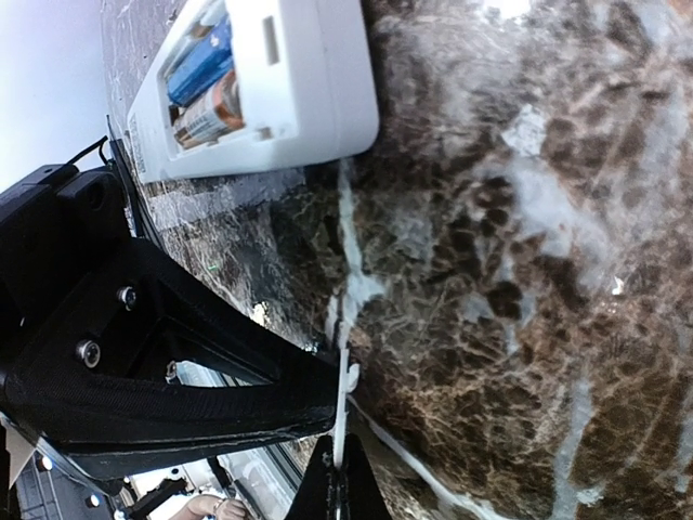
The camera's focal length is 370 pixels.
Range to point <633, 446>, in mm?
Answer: 34 mm
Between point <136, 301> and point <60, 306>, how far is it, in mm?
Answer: 23 mm
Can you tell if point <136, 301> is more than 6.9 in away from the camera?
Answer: no
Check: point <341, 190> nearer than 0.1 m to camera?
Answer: yes
